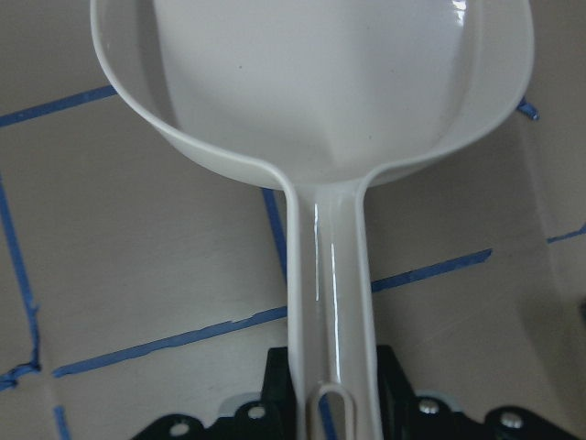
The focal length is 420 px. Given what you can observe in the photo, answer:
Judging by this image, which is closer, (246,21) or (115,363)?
(246,21)

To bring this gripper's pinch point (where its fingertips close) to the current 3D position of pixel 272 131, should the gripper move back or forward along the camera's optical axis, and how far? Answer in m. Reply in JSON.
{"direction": "forward", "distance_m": 0.068}

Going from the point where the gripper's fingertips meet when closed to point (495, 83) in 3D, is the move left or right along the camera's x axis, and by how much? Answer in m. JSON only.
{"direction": "right", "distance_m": 0.088}

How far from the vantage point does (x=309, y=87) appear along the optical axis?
0.230m

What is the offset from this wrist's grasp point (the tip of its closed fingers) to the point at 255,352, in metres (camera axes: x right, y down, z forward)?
(-0.050, 0.063, 0.232)

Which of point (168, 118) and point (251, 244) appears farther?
point (251, 244)

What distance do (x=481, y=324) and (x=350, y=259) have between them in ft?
0.959

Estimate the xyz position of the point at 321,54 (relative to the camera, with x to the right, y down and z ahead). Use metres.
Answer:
(0.014, -0.091, 0.231)

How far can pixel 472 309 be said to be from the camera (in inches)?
15.48

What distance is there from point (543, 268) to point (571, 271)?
0.027 meters

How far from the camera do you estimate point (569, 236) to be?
0.392m

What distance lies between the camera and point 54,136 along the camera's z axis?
0.388m

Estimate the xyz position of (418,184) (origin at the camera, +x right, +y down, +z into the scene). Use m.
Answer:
(0.113, -0.034, 0.391)

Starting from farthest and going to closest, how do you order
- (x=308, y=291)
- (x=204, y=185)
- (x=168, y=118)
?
1. (x=204, y=185)
2. (x=168, y=118)
3. (x=308, y=291)

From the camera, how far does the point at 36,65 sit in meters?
0.387

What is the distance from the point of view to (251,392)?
1.290ft

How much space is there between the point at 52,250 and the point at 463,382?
0.399 meters

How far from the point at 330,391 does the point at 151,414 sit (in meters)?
0.314

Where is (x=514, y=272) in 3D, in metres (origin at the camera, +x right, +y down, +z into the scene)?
(0.202, 0.047, 0.393)

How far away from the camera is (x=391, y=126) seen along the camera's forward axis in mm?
230

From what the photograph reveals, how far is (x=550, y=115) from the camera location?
1.277 ft

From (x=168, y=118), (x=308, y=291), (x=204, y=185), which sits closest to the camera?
(x=308, y=291)

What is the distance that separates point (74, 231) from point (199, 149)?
0.912 feet

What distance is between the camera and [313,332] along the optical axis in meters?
0.151

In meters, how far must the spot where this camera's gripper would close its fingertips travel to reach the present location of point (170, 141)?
0.114

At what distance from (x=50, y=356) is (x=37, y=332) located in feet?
0.082

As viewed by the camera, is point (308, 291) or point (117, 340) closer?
point (308, 291)
